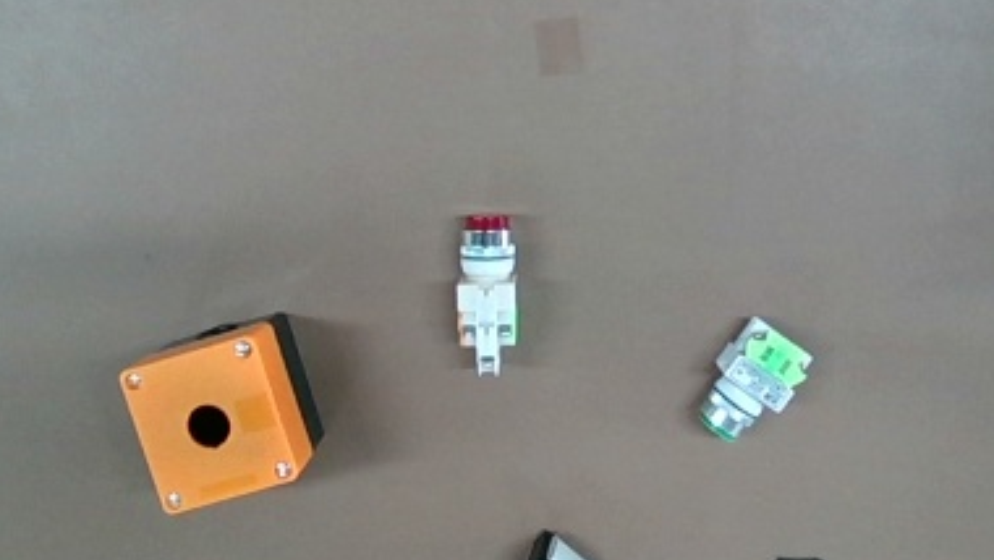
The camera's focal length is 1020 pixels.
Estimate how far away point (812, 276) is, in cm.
56.0
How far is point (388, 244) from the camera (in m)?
0.558
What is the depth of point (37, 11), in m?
0.545
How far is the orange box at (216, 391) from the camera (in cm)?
51.0
